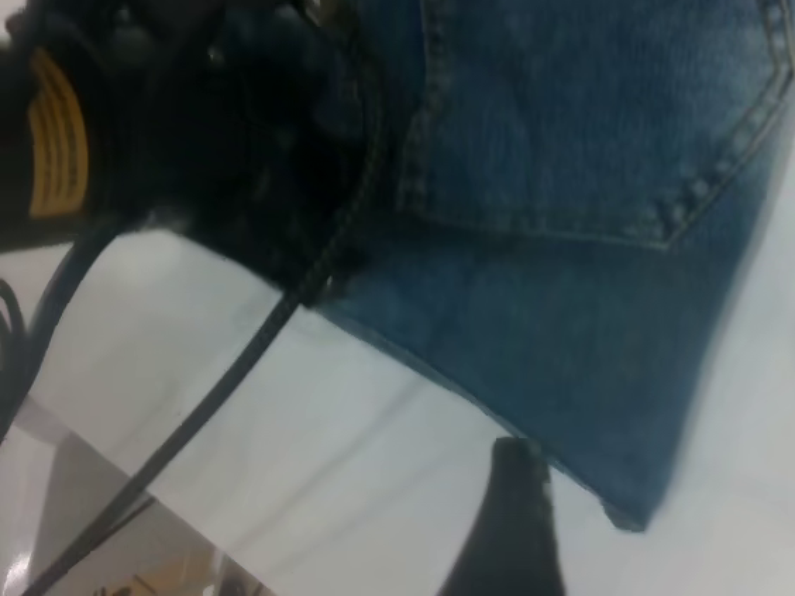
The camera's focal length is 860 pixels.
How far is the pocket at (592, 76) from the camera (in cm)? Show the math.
Real span ~ 13.6 cm
Opposite edges: (424, 68), (787, 87)
Span in the image = sqrt((787 - 424)**2 + (87 - 68)**2) = 363 px
Distance = focal length * real span / span in the image = 860 * 13.6 / 363 = 32.2 cm
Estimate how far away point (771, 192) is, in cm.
29.3
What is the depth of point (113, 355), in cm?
47.6
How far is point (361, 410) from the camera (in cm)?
39.1
